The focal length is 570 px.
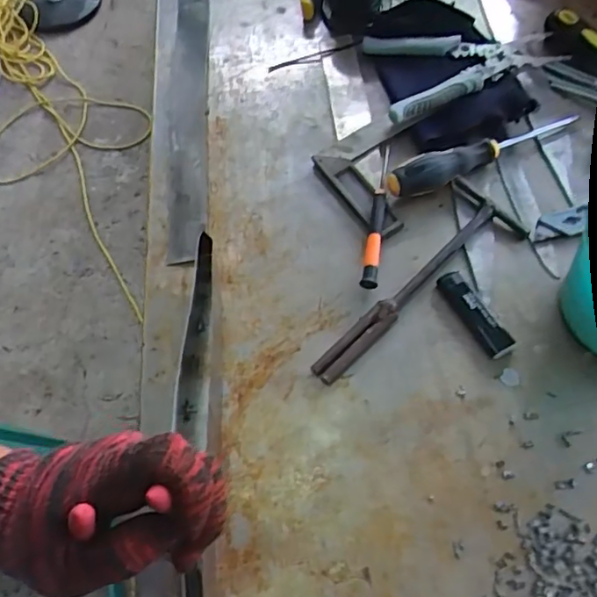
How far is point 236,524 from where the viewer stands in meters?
0.413

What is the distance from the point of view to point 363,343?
0.466 meters

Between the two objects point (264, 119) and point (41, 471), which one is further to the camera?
point (264, 119)

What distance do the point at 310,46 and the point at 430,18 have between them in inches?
5.25

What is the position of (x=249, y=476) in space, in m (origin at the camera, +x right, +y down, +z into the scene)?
(-0.036, 0.133, 0.428)

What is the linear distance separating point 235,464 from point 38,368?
104.8cm

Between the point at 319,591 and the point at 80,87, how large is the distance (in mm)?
1709

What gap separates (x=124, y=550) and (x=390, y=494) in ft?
0.680

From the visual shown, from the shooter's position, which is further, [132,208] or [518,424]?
[132,208]

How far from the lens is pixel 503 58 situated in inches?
23.12

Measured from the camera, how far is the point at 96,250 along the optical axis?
1.450 metres

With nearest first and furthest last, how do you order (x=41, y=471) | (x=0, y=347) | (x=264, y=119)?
(x=41, y=471) < (x=264, y=119) < (x=0, y=347)

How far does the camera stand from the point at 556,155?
551 mm

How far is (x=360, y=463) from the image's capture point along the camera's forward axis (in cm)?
42.7

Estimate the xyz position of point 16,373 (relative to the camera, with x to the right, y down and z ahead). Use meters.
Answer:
(-0.650, 0.173, 1.321)

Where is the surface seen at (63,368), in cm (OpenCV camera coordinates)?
(-54.1, 16.1, 132.1)

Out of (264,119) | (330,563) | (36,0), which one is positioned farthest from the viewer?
(36,0)

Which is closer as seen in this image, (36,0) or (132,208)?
(132,208)

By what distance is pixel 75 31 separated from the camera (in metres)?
1.826

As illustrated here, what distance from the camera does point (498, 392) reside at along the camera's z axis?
0.448 meters

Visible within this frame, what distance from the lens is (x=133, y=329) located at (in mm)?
1329

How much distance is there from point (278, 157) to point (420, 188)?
14.3cm

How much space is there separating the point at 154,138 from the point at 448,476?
42.8 centimetres
